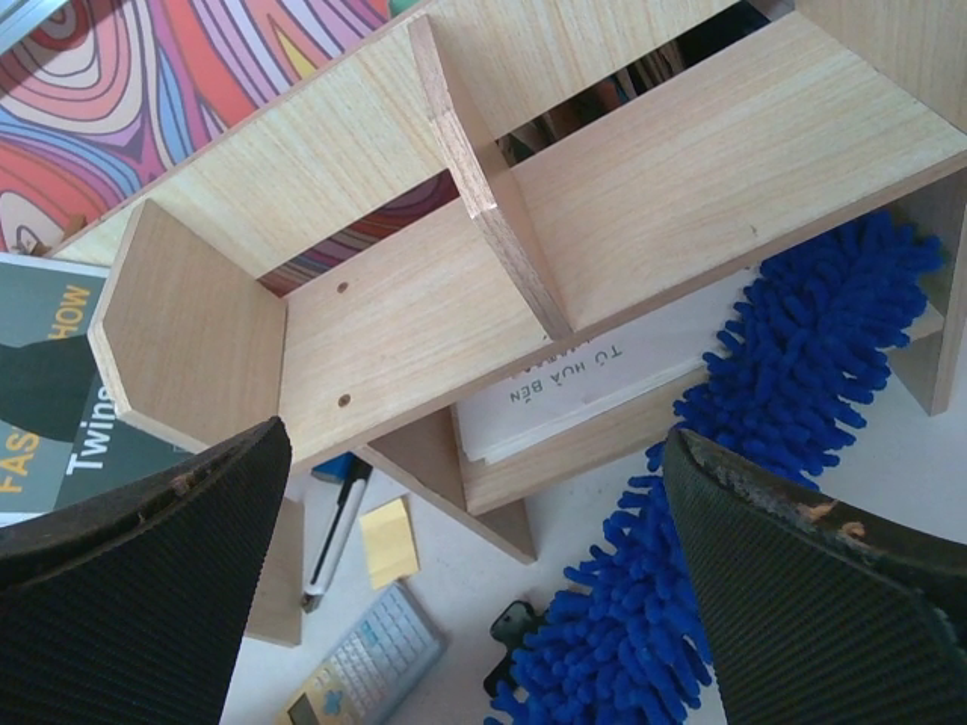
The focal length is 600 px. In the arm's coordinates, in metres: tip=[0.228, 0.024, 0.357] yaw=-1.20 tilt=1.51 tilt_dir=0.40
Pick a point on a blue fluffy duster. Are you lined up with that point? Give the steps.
Blue fluffy duster: pixel (620, 653)
Spot straight below the gripper: (664, 612)
Error right in the picture ≈ -0.024 m
Error up in the picture ≈ -0.015 m
Picture right, in the arm's axes = (cos(yaw), sin(yaw)) = (cos(-1.20), sin(-1.20)) = (0.362, -0.932)
Picture up, in the arm's axes = (-sin(yaw), cos(yaw)) = (0.932, 0.362)
Move = error right × picture right + error up × picture up = -0.024 × (0.362, -0.932) + (-0.015) × (0.932, 0.362) = (-0.023, 0.017) m
New position = tip + move = (0.228, 0.024) + (-0.023, 0.017) = (0.205, 0.041) m
Length of the move = √((-0.023)² + 0.017²) = 0.029 m
Lined up (within 0.02 m)? 0.029 ≥ 0.02, so no
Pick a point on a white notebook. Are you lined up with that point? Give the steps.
White notebook: pixel (559, 393)
Spot straight below the gripper: (664, 612)
Error right in the picture ≈ -0.051 m
Error up in the picture ≈ 0.155 m
Picture right, in the arm's axes = (cos(yaw), sin(yaw)) = (cos(-1.20), sin(-1.20)) = (0.362, -0.932)
Picture up, in the arm's axes = (-sin(yaw), cos(yaw)) = (0.932, 0.362)
Move = error right × picture right + error up × picture up = -0.051 × (0.362, -0.932) + 0.155 × (0.932, 0.362) = (0.126, 0.104) m
New position = tip + move = (0.228, 0.024) + (0.126, 0.104) = (0.354, 0.128) m
Length of the move = √(0.126² + 0.104²) = 0.163 m
Lined up (within 0.02 m)? 0.163 ≥ 0.02, so no
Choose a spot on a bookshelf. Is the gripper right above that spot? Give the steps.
Bookshelf: pixel (807, 127)
Spot straight below the gripper: (664, 612)
Error right in the picture ≈ 0.124 m
Error up in the picture ≈ 0.190 m
Picture right, in the arm's axes = (cos(yaw), sin(yaw)) = (cos(-1.20), sin(-1.20)) = (0.362, -0.932)
Picture up, in the arm's axes = (-sin(yaw), cos(yaw)) = (0.932, 0.362)
Move = error right × picture right + error up × picture up = 0.124 × (0.362, -0.932) + 0.190 × (0.932, 0.362) = (0.222, -0.047) m
New position = tip + move = (0.228, 0.024) + (0.222, -0.047) = (0.450, -0.023) m
Length of the move = √(0.222² + (-0.047)²) = 0.227 m
Lined up (within 0.02 m)? 0.227 ≥ 0.02, so no
